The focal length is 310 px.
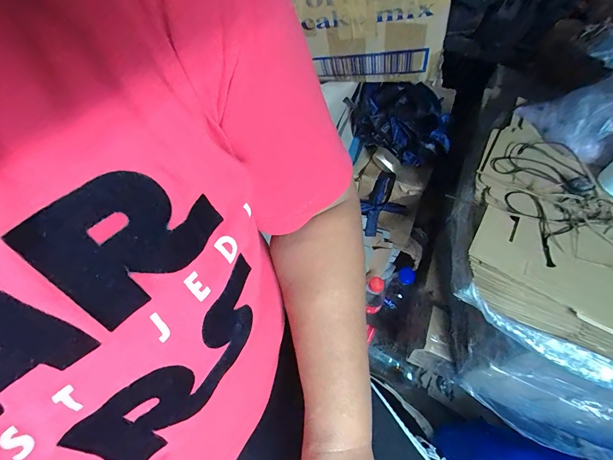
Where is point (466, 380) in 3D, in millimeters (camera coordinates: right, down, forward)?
(247, 233, 486)

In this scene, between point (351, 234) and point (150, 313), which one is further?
point (351, 234)

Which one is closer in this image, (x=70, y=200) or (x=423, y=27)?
(x=70, y=200)

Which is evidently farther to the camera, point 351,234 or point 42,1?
point 351,234

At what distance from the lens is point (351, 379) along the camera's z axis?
9.21 inches

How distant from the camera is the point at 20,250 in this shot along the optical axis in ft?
0.36

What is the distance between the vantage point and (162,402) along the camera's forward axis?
0.15 m

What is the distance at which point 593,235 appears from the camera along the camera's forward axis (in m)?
0.38

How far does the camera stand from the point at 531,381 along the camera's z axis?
421 millimetres

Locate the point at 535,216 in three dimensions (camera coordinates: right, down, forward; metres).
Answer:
(0.283, -0.017, 0.389)

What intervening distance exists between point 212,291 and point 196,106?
86mm

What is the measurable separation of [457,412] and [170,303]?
0.76 meters

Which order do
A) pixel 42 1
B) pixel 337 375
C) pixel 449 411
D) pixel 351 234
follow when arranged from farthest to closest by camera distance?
1. pixel 449 411
2. pixel 351 234
3. pixel 337 375
4. pixel 42 1

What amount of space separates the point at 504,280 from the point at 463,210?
0.11 m

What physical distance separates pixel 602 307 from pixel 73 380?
0.45m

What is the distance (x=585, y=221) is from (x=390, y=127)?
30.1 cm

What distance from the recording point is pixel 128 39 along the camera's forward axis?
119mm

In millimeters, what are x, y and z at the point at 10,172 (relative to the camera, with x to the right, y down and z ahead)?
(-99, -19, 106)

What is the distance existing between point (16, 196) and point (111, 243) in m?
0.03

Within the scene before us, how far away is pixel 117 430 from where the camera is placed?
142mm

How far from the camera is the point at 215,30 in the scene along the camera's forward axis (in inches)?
5.38

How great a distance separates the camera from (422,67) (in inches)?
16.64

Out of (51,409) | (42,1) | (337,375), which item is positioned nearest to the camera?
(42,1)
